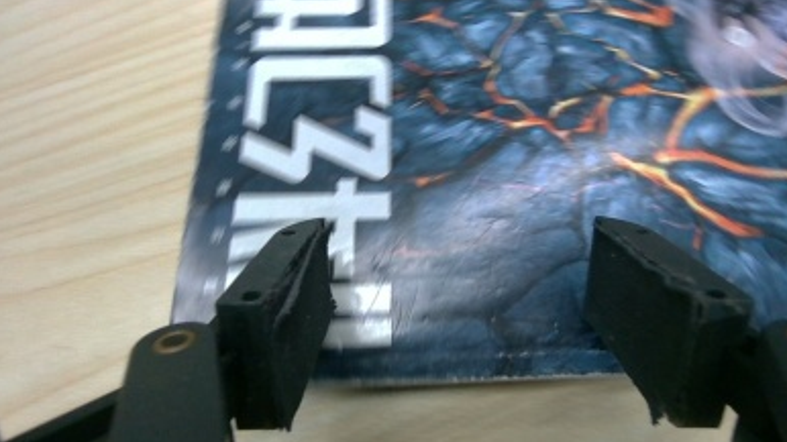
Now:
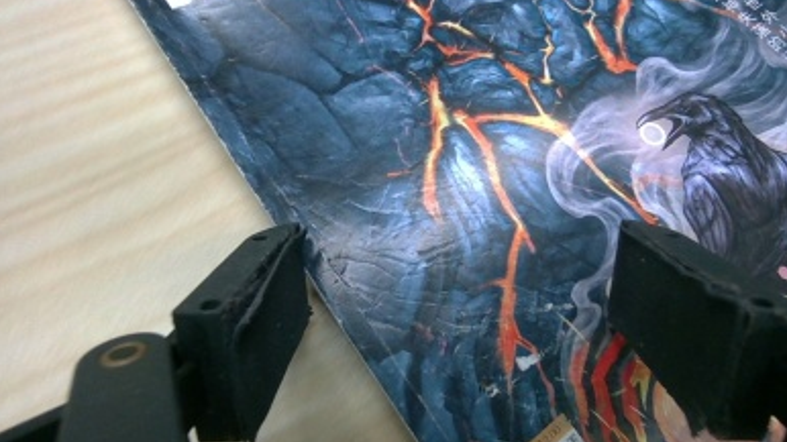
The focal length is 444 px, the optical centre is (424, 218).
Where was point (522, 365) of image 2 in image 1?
hidden
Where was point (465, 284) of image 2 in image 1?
hidden
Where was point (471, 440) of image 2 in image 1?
hidden
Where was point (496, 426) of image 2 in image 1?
hidden
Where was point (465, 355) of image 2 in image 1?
hidden
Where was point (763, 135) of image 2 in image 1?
out of view
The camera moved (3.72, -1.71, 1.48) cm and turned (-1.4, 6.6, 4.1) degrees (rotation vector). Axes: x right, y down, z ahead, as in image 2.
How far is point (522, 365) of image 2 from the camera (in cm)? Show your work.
Same point in image 1: hidden, so can't triangulate
Depth ~ 9.2 cm
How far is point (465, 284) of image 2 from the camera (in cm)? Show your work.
Same point in image 1: hidden, so can't triangulate
Depth ~ 9.7 cm
